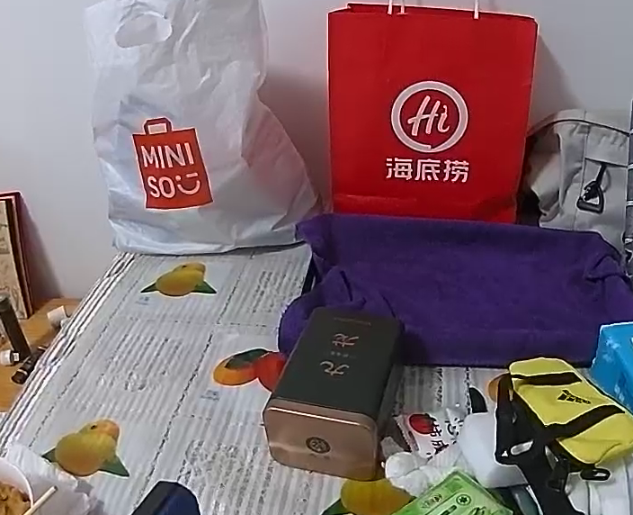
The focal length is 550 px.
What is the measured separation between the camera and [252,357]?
0.506 m

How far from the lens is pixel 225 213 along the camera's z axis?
614 millimetres

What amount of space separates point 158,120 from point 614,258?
1.723ft

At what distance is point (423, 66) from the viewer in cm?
57.2

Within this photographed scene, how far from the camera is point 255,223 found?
2.089 feet

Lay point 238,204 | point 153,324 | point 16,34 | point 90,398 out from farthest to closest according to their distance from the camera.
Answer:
point 16,34 > point 238,204 > point 153,324 > point 90,398

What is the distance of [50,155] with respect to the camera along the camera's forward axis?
32.25 inches

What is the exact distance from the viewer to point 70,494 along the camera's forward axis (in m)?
0.361

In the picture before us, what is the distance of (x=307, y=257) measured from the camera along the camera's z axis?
2.145 feet

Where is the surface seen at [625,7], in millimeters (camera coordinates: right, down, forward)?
(386, -350, 600)

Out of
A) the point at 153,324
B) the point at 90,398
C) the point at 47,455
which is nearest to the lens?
the point at 47,455

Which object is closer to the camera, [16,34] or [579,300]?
[579,300]

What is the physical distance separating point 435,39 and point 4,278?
0.791 metres

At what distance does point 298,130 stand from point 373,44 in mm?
210

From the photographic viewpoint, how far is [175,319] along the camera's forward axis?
0.564 meters

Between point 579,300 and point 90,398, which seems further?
point 579,300

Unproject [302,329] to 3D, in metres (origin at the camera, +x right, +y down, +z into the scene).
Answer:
(-0.013, 0.062, 0.482)

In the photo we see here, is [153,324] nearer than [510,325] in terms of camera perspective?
No

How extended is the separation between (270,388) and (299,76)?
17.04 inches

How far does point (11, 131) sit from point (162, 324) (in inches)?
20.36

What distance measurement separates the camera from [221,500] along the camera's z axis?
37.2cm

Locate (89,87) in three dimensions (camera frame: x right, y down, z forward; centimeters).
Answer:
(-34.9, -25.8, 75.8)

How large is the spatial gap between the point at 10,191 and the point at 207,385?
632 millimetres
